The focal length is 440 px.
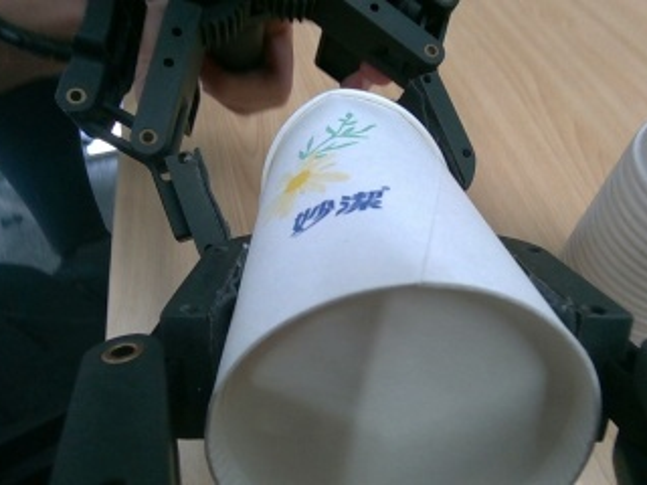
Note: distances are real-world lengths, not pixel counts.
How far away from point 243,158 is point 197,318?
0.263 m

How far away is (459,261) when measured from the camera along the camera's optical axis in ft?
0.211

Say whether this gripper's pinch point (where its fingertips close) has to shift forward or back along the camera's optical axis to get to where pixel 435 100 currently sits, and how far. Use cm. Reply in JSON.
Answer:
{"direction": "forward", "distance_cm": 4.1}

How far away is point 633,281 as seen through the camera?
0.574 feet

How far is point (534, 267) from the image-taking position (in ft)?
0.282

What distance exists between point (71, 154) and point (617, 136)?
453 millimetres

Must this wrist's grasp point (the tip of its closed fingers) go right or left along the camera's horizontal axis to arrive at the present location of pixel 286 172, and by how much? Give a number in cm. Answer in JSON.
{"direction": "left", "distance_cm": 2.0}

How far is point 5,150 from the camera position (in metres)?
0.384

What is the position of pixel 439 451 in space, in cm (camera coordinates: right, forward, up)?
(2.1, 7.7, -3.7)

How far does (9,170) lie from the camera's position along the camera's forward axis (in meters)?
0.405

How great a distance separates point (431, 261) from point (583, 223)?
0.177 m

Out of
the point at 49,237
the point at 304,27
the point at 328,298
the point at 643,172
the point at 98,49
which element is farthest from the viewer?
the point at 49,237

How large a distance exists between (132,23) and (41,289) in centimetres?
28.2

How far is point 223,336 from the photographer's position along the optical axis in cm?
7.8

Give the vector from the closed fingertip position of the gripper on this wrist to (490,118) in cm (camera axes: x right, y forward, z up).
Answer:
(11.4, 21.5, 10.0)

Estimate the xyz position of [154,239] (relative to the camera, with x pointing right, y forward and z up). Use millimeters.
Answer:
(-109, 286, 2)

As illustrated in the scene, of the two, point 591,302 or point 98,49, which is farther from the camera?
point 98,49

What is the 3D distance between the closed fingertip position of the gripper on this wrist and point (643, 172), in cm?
11.9

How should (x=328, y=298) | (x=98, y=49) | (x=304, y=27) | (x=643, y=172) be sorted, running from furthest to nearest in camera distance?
(x=304, y=27) → (x=643, y=172) → (x=98, y=49) → (x=328, y=298)

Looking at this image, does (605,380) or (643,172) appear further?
(643,172)

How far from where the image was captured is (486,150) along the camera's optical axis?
12.11 inches

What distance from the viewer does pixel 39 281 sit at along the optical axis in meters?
0.356

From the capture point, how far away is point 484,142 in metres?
0.312

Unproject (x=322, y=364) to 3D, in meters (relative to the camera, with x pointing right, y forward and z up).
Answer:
(0.000, 0.071, -0.020)

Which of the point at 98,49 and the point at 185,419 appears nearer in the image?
the point at 185,419

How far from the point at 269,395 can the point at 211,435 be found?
0.43 inches
